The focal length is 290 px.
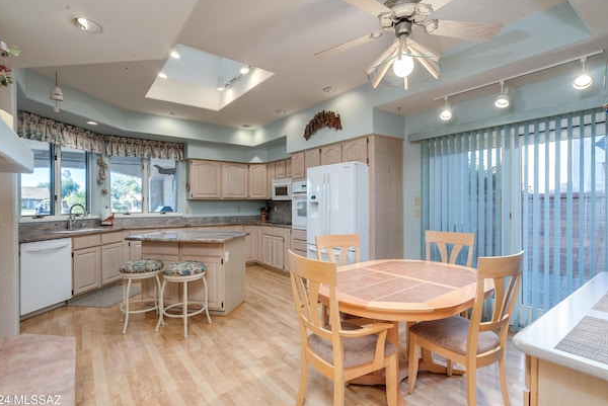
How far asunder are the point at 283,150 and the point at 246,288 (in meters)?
2.77

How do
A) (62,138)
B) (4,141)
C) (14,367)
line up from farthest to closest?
(62,138) > (14,367) > (4,141)

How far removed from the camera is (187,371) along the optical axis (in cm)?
213

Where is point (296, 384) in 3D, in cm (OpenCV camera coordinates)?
(-5, 126, 199)

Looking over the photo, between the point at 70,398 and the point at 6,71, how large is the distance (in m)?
1.56

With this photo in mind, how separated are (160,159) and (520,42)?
17.5 feet

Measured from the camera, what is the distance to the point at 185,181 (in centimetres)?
555

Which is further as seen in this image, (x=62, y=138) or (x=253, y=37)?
(x=62, y=138)

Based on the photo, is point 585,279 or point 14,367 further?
point 585,279

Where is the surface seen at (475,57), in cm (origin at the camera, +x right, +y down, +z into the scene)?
(152, -129, 258)

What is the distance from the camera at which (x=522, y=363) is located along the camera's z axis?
7.36 feet

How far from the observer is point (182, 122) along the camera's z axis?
16.5 ft

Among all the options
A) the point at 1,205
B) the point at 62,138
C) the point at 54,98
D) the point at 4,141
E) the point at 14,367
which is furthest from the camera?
the point at 62,138

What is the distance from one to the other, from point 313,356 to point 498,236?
238 cm

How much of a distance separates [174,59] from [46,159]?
2258 mm

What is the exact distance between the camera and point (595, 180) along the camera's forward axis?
7.94 ft

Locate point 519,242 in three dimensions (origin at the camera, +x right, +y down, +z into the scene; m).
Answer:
(2.08, 0.38, 2.83)

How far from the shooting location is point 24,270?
303cm

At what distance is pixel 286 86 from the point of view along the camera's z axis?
3.55 metres

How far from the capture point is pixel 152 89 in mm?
3937

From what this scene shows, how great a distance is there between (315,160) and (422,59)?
2.53 m

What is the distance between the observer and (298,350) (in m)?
2.45

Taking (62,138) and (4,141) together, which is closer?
(4,141)
